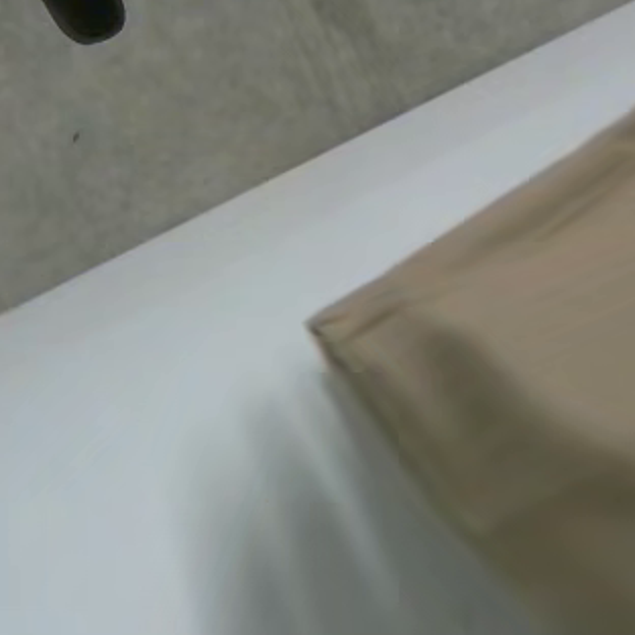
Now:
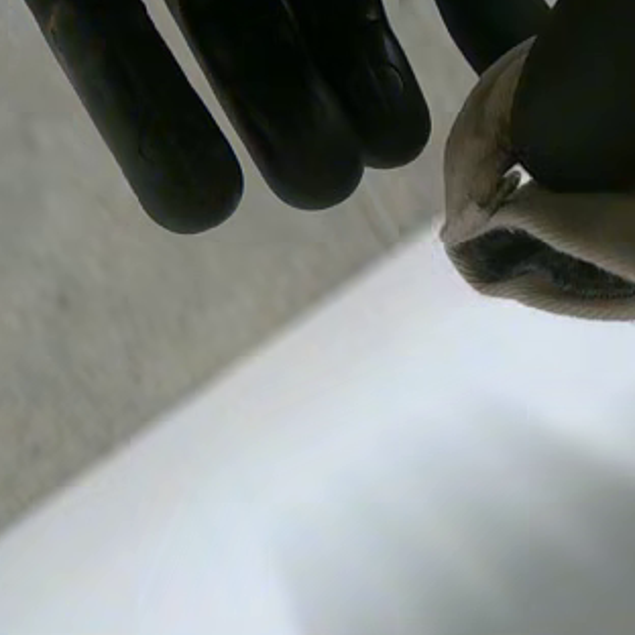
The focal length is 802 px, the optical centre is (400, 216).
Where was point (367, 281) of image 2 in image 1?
[323, 160]
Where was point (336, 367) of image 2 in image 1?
[290, 219]
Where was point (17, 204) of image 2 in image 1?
[48, 52]
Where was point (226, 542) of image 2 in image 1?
[199, 320]
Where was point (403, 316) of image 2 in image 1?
[347, 189]
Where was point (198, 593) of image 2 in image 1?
[178, 347]
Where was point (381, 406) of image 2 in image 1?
[320, 247]
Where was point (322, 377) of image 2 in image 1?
[279, 225]
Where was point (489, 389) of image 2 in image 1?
[396, 243]
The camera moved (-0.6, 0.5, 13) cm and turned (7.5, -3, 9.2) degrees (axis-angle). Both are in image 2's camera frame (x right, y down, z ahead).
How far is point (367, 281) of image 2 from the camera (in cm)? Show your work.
In image 1: (323, 160)
Lens distortion: small
With the camera's turn undone = (323, 160) rotated by (-7.5, 3, -9.2) degrees = (366, 274)
Shift in y = 274 - 281 = -7 px, too small to triangulate
Depth ~ 54.5 cm
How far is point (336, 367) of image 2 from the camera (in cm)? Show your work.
In image 1: (290, 219)
Lens distortion: small
With the camera's turn undone = (290, 219) rotated by (-7.5, 3, -9.2) degrees = (342, 338)
Shift in y = 338 - 367 = -29 px
Pixels from centre = 338 - 216 = 122 px
Depth = (focal length * move down - pixels from centre * move ahead) / shift = (802 * 0.5 - 122 * 13) / (-29) = (401 - 1586) / (-29) = -1185 / (-29) = 40.9 cm
